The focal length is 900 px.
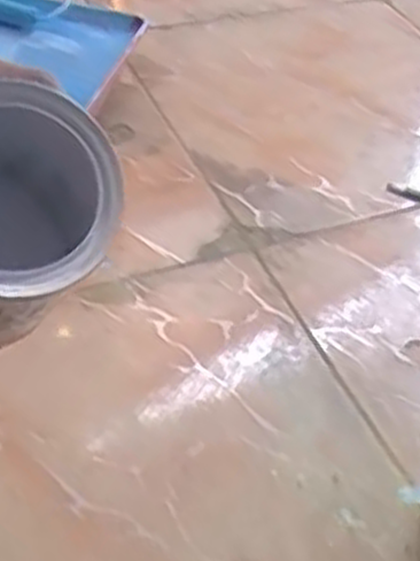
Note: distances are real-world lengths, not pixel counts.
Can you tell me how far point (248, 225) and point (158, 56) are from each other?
32.3 cm

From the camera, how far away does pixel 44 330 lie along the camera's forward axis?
0.749 metres

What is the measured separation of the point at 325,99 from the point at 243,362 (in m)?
0.408

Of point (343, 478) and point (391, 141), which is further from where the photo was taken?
point (391, 141)

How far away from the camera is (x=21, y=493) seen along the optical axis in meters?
0.649

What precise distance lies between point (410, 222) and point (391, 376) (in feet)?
0.642

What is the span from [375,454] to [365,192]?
302 millimetres

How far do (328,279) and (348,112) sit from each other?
0.934ft

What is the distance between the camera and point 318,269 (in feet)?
2.721

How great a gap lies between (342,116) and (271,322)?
33.6 centimetres

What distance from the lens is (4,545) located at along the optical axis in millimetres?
620

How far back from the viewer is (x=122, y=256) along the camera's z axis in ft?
2.720

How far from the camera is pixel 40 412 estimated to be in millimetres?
695

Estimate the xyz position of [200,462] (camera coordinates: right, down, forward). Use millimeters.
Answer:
(-7, 129, 676)

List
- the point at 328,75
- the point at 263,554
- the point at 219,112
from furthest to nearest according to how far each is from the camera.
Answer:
the point at 328,75
the point at 219,112
the point at 263,554

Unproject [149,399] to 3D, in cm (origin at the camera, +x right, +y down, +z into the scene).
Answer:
(-4.6, 8.9, 71.3)

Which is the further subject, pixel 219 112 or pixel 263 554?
pixel 219 112

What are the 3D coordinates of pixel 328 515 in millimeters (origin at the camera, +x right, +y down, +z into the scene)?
(83, 161, 656)

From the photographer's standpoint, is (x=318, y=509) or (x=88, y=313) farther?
(x=88, y=313)

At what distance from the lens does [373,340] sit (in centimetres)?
78.0

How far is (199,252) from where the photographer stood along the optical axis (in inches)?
32.85

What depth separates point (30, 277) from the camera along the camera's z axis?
411mm

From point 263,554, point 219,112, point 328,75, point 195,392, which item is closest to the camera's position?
point 263,554
